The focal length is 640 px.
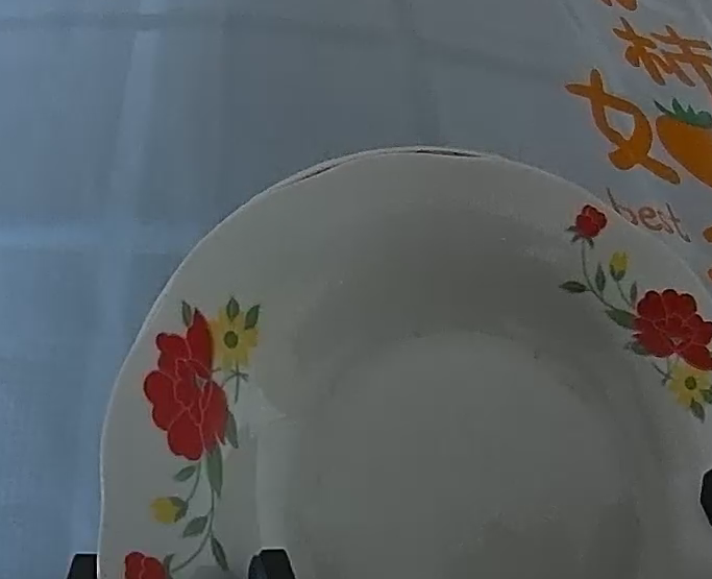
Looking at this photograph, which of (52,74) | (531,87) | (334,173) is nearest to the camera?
(334,173)

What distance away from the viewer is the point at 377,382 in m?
0.15

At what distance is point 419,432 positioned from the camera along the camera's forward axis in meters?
0.15

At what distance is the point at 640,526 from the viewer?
0.16m

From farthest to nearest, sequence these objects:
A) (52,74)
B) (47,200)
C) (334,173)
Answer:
1. (52,74)
2. (47,200)
3. (334,173)

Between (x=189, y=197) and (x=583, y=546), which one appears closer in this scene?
(x=583, y=546)

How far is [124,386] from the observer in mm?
113

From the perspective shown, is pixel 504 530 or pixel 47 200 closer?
pixel 504 530

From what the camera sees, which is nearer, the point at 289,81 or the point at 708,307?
the point at 708,307

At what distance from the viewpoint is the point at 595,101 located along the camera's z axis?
0.879 ft

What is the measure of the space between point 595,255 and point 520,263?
2.3cm

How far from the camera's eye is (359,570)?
5.39 inches

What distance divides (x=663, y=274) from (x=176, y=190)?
5.79 inches

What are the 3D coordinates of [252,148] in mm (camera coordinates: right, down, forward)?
(-32, -47, 207)

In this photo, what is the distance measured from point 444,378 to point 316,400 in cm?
3.5

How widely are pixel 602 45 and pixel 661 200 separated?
9.6 cm

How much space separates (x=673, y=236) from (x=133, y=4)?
0.23 metres

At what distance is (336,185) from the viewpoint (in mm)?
150

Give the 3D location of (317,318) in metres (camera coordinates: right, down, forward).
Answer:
(-0.009, 0.007, 0.149)

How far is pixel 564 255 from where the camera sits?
0.554 feet

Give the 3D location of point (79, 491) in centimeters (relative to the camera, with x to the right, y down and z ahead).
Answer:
(-6.9, 5.0, 14.4)

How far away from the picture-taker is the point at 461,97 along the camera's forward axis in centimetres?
24.3

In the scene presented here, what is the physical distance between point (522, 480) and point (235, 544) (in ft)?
0.25
